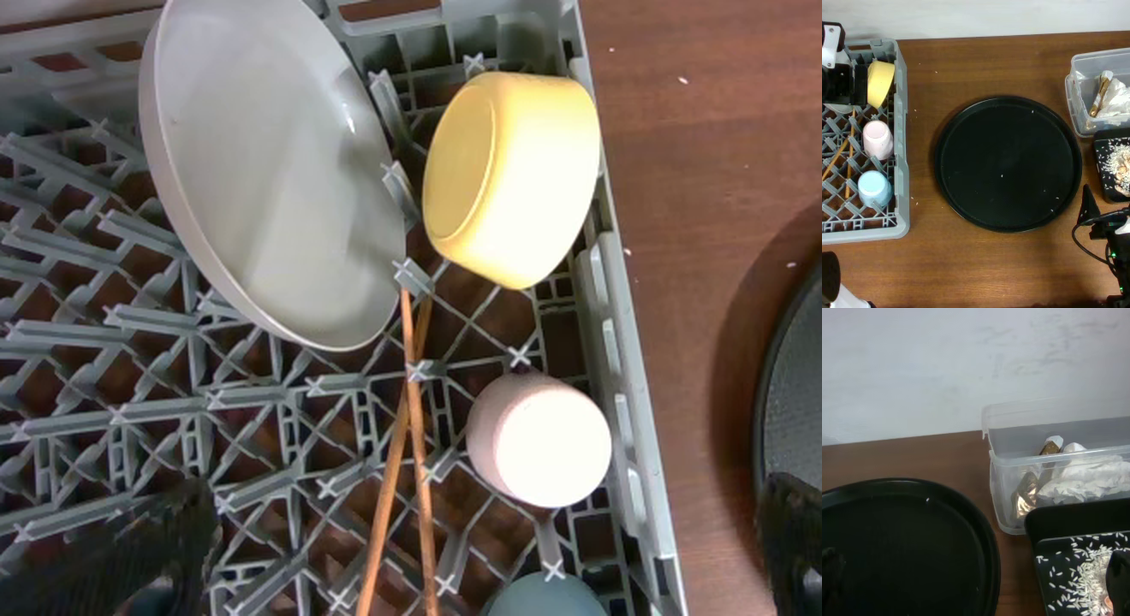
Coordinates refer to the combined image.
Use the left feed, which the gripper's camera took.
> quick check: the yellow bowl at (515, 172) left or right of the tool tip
Right.
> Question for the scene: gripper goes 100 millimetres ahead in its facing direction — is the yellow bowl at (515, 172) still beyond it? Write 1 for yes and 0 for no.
1
